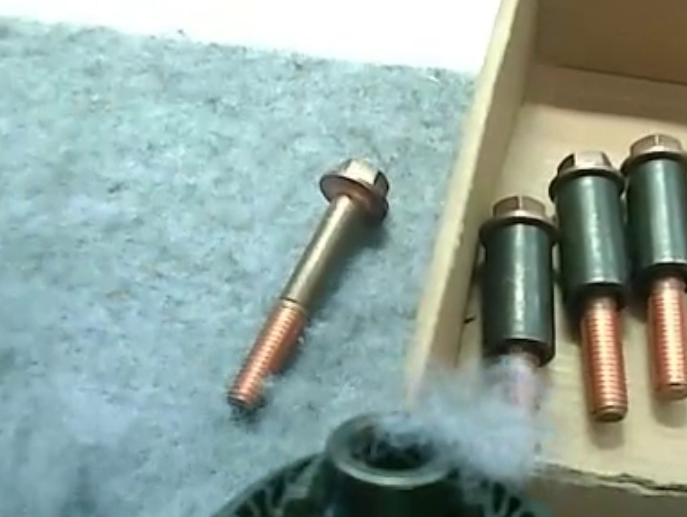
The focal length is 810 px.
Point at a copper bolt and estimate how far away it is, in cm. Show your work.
Pixel: (353, 188)
Endpoints: (276, 374), (367, 164)
Size in pixels = sqrt((367 - 276)^2 + (374 - 164)^2) = 229 px
True size ≈ 6.2 cm
Distance = focal length * true size / size in pixels = 810 * 6.2 / 229 = 21.9 cm
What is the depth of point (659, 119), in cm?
25.0
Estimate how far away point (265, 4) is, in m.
0.28
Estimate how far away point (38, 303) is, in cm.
21.7
